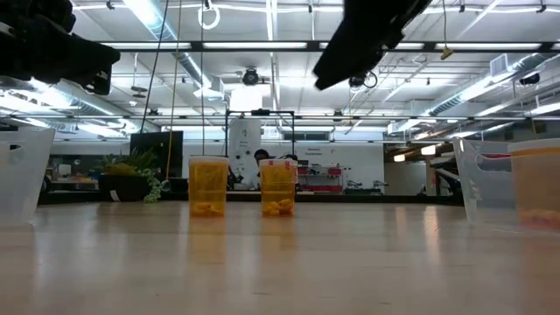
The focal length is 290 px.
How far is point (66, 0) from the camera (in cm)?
36.2
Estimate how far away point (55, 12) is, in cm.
35.7
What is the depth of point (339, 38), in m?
0.269
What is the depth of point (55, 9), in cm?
35.5
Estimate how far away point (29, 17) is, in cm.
33.1
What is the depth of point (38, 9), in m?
0.337
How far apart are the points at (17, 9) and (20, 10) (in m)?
0.002
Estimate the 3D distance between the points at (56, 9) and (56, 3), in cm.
0.7
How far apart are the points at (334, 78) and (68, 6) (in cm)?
35.4
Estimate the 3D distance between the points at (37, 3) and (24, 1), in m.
0.012
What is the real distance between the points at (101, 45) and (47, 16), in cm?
9.5
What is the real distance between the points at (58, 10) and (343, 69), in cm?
36.4
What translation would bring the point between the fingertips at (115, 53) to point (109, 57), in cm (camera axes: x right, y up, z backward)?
-0.3, -0.6, 0.6
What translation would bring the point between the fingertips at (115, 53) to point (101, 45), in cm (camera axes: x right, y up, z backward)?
-1.1, 0.6, 1.0
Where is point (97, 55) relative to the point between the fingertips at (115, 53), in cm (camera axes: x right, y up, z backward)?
-1.5, -0.6, 1.1
